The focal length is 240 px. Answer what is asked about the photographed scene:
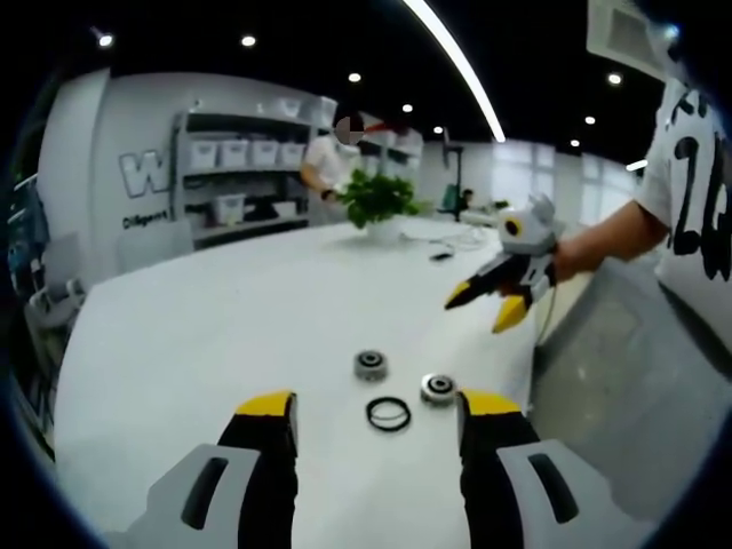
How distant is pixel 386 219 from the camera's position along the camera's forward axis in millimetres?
932

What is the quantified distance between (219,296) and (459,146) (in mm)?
2348

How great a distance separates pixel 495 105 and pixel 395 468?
16.441 feet

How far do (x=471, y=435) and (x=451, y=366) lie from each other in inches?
9.85

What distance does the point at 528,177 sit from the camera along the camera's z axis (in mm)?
3901

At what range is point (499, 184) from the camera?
4353 millimetres

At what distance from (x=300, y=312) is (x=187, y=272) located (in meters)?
0.522

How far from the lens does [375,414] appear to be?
23.1 centimetres

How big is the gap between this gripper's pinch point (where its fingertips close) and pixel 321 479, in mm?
126

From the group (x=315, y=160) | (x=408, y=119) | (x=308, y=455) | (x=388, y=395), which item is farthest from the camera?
(x=408, y=119)

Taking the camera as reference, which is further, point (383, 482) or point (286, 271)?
point (286, 271)

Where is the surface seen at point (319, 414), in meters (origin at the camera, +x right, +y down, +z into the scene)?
(-0.057, 0.141, 0.226)

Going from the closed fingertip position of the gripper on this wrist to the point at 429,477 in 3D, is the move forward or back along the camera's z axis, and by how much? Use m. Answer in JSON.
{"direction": "forward", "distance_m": 0.042}

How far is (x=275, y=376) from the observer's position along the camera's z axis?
0.900 ft

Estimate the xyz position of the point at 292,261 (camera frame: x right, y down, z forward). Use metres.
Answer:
(-0.262, -0.066, 0.756)

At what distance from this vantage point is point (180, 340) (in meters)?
0.312

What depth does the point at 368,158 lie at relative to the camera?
345.2 cm

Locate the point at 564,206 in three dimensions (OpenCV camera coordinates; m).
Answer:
(3.801, -1.493, 3.553)

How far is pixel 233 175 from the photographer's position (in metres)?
2.258

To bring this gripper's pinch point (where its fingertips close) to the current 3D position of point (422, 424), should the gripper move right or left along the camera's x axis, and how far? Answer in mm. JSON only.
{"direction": "right", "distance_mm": 48}

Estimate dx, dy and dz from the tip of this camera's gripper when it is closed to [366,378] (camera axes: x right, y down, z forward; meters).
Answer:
(-0.011, 0.059, 0.164)

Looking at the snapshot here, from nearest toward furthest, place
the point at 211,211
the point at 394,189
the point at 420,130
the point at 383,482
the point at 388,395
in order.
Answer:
the point at 383,482, the point at 388,395, the point at 394,189, the point at 211,211, the point at 420,130

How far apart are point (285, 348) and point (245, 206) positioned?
2.514 meters

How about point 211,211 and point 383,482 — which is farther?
point 211,211

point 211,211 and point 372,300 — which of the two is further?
point 211,211

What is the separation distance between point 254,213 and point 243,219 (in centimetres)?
16.9

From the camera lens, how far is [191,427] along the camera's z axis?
17.2 centimetres
